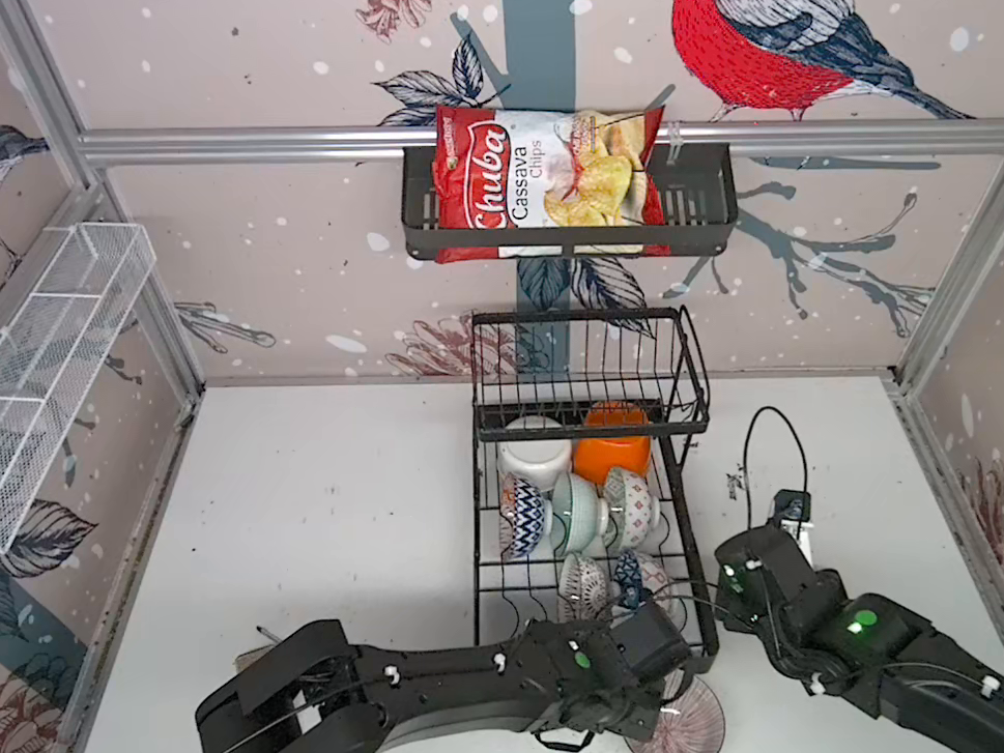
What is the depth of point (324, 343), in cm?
122.7
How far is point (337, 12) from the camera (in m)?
0.861
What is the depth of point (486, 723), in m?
0.560
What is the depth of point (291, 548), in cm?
104.0
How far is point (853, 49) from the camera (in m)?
0.893
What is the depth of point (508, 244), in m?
0.910
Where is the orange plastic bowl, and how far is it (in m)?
(593, 458), 1.036 m
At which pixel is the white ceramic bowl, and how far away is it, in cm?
(537, 450), 104.0 cm
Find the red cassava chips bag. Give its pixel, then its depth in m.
(494, 170), 0.896 m
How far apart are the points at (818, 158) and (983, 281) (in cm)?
32.7
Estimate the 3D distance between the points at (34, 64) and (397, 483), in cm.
66.4
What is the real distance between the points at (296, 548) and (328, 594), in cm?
9.3
